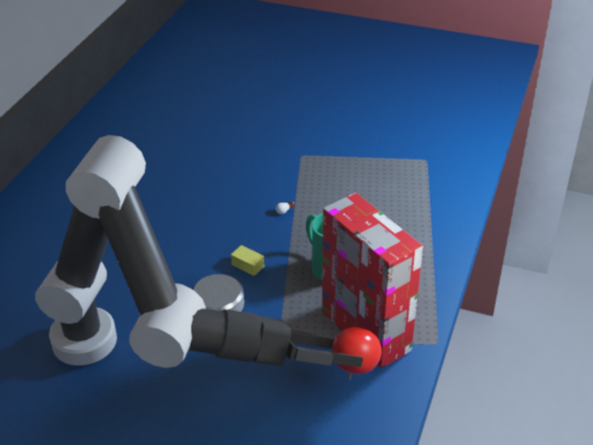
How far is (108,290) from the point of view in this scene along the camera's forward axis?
152.9 centimetres

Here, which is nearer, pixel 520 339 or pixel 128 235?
pixel 128 235

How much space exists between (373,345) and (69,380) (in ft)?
1.550

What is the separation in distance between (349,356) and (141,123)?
34.28 inches

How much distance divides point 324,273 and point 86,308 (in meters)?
0.366

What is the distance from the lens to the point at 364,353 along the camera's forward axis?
49.37 inches

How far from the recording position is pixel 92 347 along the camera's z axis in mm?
1387

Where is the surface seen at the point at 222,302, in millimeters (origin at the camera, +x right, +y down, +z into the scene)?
(-118, 128, 1456)

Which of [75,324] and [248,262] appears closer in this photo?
[75,324]

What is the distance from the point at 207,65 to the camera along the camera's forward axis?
2088 millimetres

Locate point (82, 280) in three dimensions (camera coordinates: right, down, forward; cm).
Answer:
(-30.7, 8.3, 130.8)

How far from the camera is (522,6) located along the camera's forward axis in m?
2.101

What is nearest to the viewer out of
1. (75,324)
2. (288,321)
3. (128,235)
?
(128,235)

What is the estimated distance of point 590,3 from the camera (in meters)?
2.287

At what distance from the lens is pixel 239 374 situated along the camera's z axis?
1388mm

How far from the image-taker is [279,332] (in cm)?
122.0

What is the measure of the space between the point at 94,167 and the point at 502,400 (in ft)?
5.492

